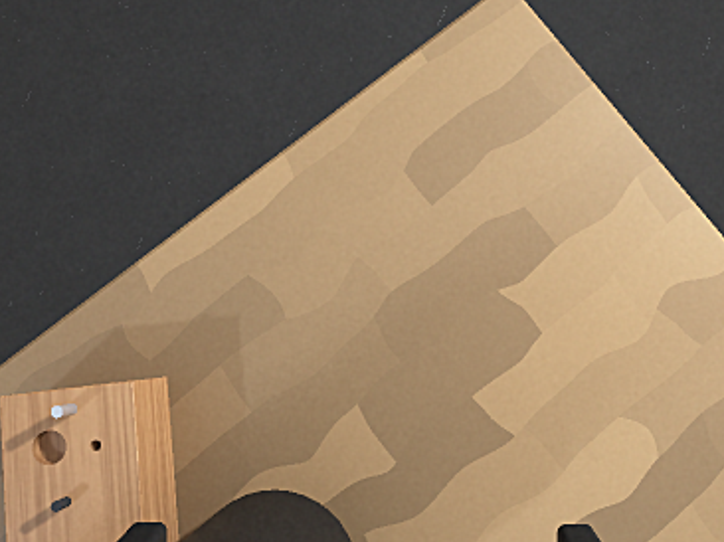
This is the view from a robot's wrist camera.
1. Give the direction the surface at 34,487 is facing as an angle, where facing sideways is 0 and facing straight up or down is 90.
90°
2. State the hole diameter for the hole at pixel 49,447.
1.4 centimeters
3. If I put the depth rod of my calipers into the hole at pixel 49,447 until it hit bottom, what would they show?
0.7 centimeters
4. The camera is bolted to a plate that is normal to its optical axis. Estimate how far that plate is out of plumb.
84°
